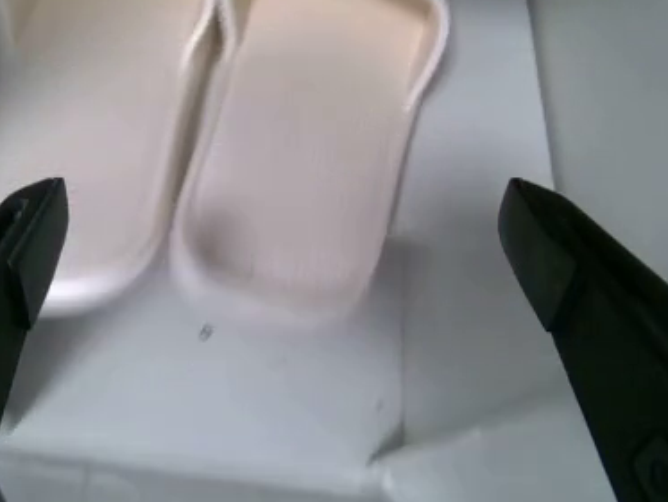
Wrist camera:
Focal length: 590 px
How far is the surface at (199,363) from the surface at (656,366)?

37.1 cm.

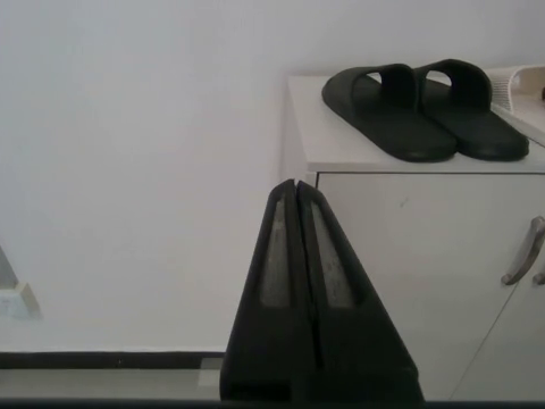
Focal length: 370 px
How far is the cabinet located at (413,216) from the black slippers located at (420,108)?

10.6 cm.

